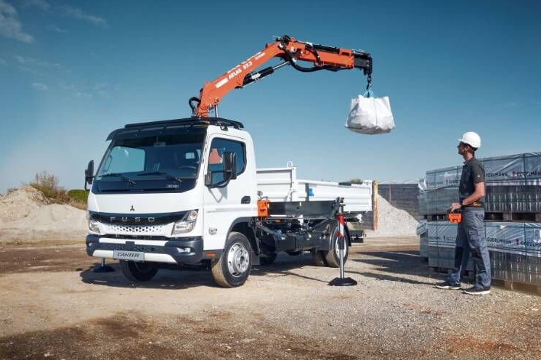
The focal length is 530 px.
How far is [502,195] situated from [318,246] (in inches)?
141

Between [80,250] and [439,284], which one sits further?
[80,250]

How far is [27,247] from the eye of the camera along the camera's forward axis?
17062 mm

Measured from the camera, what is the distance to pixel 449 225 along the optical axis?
31.6 ft

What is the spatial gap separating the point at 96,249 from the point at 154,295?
3.83ft

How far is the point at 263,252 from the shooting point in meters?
9.21

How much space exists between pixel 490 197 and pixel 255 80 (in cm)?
535

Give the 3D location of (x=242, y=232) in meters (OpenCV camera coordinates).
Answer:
(-0.45, 0.85, 8.68)

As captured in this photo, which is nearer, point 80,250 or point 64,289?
point 64,289

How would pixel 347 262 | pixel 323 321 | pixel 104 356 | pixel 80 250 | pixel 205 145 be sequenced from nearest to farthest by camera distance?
pixel 104 356 → pixel 323 321 → pixel 205 145 → pixel 347 262 → pixel 80 250

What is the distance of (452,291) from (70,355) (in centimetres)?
545

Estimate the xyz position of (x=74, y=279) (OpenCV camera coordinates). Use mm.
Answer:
(-3454, 1747, 9679)

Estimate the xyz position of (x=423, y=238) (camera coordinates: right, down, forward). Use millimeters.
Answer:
(3127, 1194, 10687)

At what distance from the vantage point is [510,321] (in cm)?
602

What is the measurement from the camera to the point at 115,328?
5845 mm

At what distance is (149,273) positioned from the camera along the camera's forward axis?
31.0ft

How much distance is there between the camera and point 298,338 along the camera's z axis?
17.8ft

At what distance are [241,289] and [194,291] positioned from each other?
0.70 metres

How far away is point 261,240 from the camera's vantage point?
9107 mm

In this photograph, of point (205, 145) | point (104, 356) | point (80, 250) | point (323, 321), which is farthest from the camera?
point (80, 250)

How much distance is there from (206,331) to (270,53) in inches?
285

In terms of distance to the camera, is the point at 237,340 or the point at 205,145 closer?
the point at 237,340

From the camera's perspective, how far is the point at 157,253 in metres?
7.60
